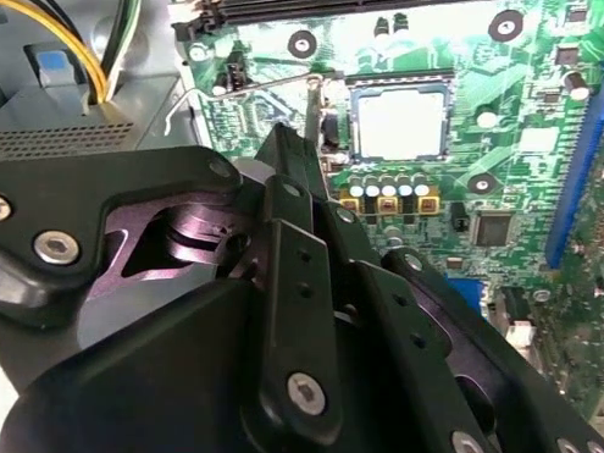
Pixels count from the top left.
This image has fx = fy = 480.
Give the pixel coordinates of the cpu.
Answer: (399,121)
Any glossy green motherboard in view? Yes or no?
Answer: yes
